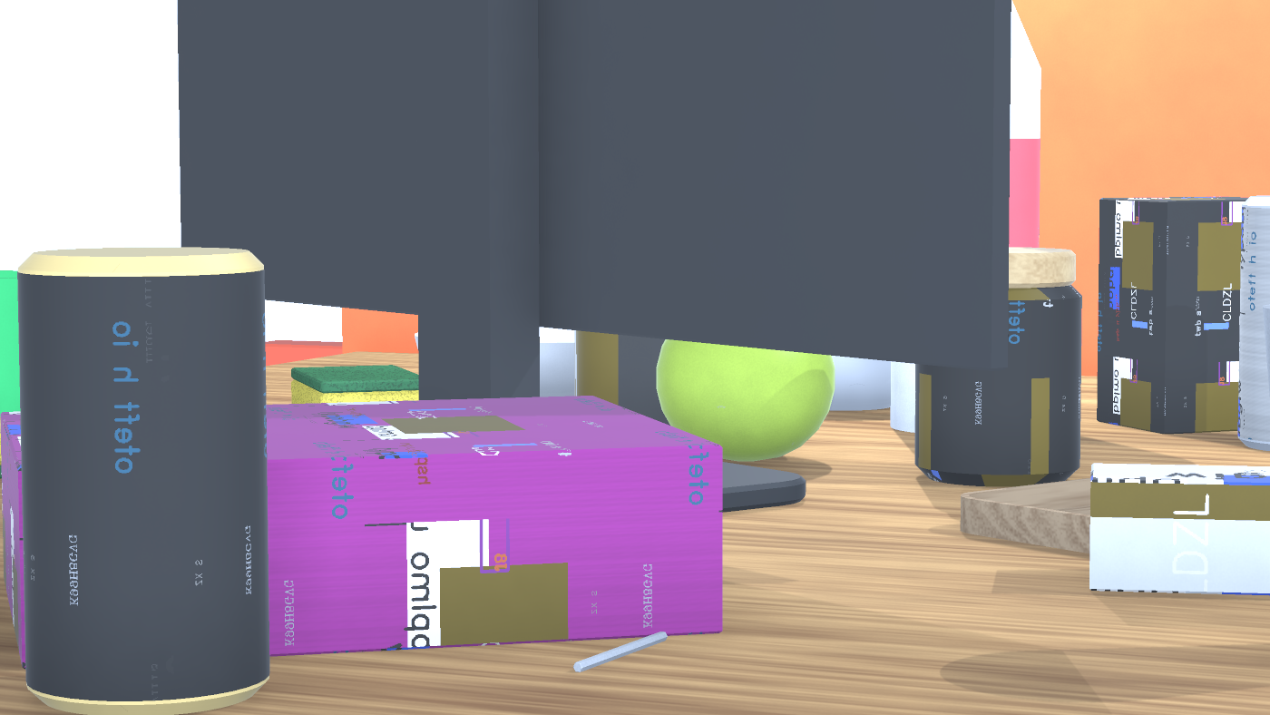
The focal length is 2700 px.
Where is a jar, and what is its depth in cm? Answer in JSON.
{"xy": [1015, 402], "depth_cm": 116.2}
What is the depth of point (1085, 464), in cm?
125.0
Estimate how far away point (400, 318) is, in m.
1.881
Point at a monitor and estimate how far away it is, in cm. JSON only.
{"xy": [613, 175], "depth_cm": 108.8}
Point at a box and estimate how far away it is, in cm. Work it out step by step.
Pixel: (1169, 313)
Edge pixels: (1169, 434), (1173, 197)
Size in the image = √((1173 - 1169)² + (434 - 197)²) = 237 px
Physical size ≈ 12.0 cm
Distance = focal length × physical size / size in the image = 2700 × 12.0 / 237 = 136.7 cm
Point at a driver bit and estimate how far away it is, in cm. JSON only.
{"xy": [620, 651], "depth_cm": 79.2}
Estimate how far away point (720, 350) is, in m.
1.227
